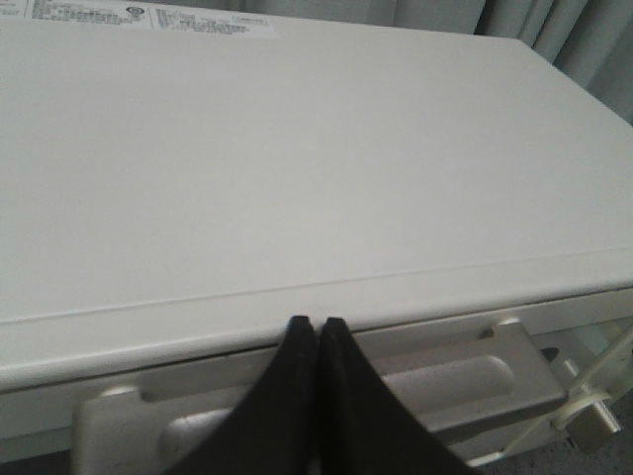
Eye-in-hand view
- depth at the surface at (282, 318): 0.124 metres
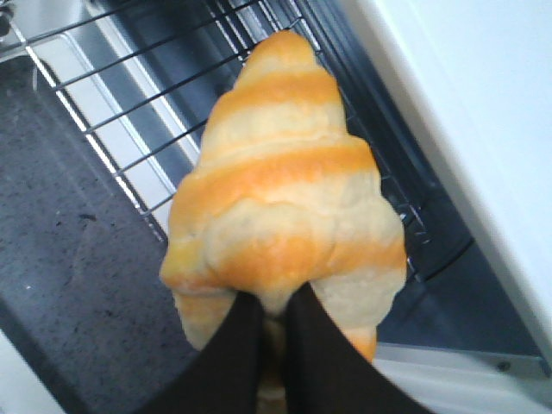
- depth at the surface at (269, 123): 0.118 metres
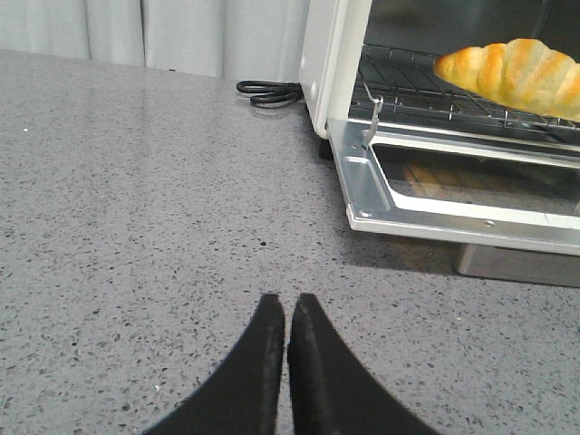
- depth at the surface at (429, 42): 0.515 metres
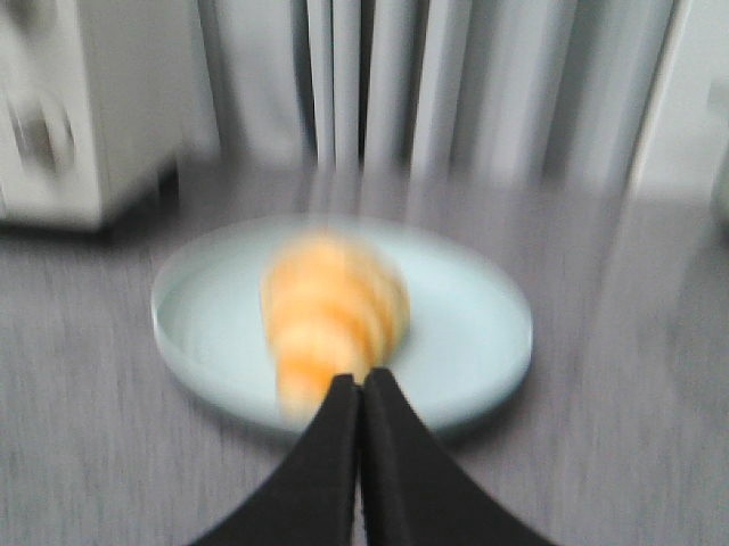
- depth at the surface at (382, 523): 0.070 metres
